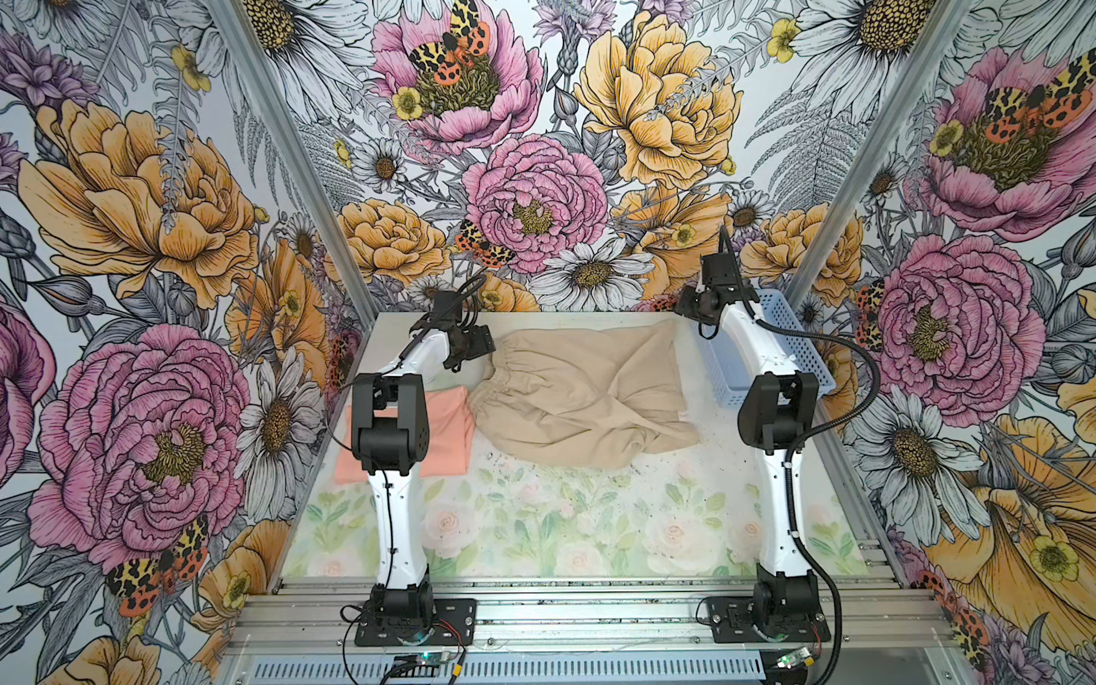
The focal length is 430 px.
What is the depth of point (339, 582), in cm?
81.4
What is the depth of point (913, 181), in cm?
82.6
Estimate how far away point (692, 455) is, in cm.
98.0
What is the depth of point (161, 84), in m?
0.615
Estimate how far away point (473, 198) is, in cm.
100.4
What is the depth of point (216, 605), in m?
0.711
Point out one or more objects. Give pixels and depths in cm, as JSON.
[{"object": "green circuit board", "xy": [422, 664], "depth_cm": 72.9}, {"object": "white vented cable duct", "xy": [510, 669], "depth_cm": 71.8}, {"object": "aluminium rail frame", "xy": [281, 615], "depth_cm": 81.1}]
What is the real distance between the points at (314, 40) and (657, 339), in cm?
93.0
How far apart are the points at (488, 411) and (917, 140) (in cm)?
100.2
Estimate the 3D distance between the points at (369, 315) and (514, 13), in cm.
82.8
